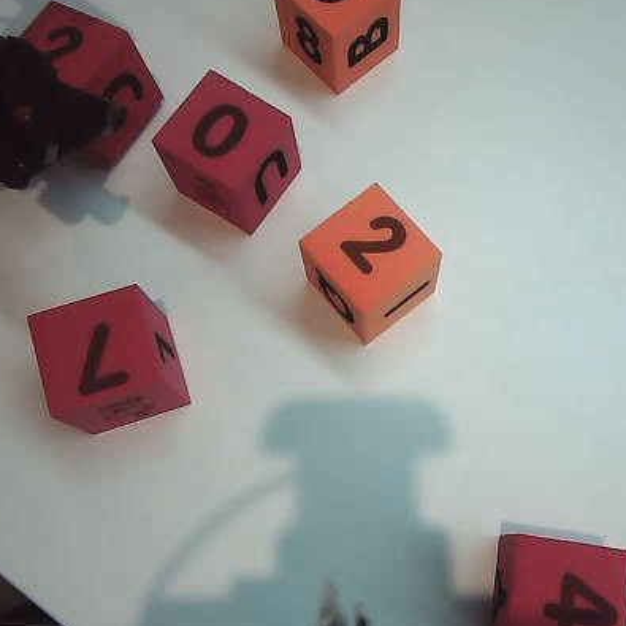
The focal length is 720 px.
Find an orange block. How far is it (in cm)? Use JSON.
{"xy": [371, 262], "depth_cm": 34.9}
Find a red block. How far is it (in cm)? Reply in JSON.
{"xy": [111, 373], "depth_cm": 32.8}
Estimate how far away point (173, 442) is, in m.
0.370
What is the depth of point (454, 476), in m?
0.373
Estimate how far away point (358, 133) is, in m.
0.425
